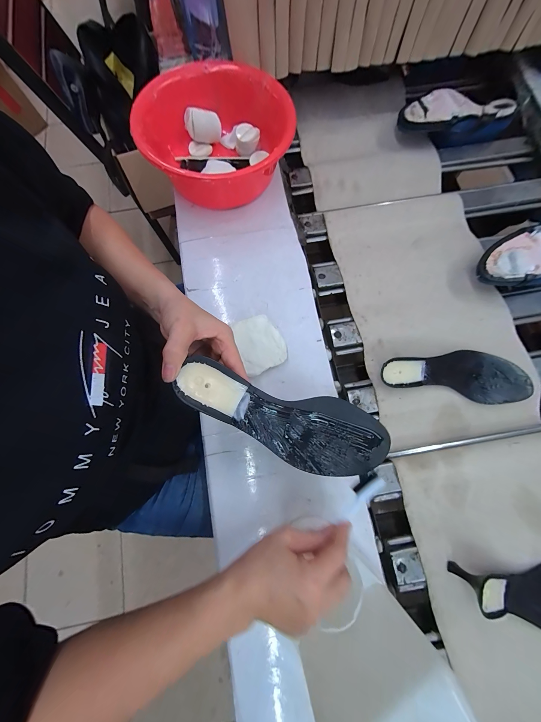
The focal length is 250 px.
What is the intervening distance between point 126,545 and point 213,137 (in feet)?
5.09

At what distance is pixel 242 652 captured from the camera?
33.4 centimetres

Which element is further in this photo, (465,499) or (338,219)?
(338,219)

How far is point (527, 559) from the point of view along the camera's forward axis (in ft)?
1.28

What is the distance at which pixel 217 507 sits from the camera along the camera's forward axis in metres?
0.38

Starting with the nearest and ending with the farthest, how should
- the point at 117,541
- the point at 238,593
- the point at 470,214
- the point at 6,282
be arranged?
the point at 6,282 → the point at 238,593 → the point at 470,214 → the point at 117,541

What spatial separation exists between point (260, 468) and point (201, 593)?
6.72 inches

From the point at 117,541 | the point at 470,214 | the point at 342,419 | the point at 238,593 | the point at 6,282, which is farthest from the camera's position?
the point at 117,541

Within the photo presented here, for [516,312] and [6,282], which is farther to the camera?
[516,312]

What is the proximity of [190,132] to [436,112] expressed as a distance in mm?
538

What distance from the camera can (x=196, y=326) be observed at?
0.890 ft

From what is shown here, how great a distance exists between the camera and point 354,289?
0.51m

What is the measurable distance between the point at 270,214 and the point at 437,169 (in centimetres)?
43.2

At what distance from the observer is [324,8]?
43.1 centimetres

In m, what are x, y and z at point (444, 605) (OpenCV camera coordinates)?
(0.267, 0.374, 0.377)

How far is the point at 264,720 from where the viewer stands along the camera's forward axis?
0.32 m

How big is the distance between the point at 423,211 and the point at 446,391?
398 mm

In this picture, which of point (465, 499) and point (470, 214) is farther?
point (470, 214)

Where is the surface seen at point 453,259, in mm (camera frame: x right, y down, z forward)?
(381, -211, 514)

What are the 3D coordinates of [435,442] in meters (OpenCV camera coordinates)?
(0.303, 0.149, 0.452)

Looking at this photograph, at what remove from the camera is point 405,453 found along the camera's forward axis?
1.454 ft

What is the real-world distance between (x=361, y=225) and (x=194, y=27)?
0.51m

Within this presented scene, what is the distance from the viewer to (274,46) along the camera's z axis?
46.8 centimetres
